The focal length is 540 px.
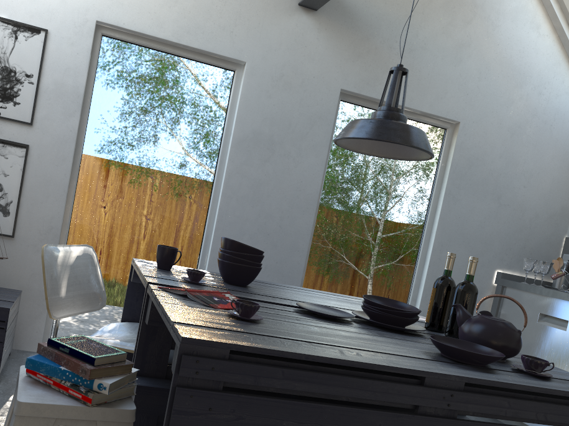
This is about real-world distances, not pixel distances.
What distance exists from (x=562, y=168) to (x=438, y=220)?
116 centimetres

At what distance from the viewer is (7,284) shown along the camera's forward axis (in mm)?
3206

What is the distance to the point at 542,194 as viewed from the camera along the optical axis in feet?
14.9

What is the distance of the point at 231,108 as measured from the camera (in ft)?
12.2

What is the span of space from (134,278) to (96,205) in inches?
39.4

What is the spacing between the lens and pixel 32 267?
3255 mm

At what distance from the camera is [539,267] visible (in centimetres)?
423

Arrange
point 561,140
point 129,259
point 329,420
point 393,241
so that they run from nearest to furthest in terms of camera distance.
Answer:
point 329,420
point 129,259
point 393,241
point 561,140

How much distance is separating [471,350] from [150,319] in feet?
3.64

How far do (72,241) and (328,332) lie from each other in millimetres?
2229

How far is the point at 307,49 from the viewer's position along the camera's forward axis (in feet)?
12.5

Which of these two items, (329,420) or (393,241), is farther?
(393,241)

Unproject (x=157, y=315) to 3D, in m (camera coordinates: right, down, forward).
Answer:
(-0.46, 0.37, 1.91)

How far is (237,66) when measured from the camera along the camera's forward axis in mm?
3719

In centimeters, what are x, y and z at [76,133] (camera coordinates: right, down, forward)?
(-129, -50, 332)

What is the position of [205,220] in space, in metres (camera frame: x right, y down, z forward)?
(-0.54, 0.05, 3.72)

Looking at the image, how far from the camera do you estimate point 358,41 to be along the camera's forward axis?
13.0 feet

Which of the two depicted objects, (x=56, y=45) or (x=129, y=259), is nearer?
(x=56, y=45)

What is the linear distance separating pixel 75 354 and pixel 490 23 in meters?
3.93

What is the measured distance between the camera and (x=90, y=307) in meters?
2.59

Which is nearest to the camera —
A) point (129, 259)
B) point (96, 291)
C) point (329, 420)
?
point (329, 420)

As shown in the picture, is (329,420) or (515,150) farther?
(515,150)

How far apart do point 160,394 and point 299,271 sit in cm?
206
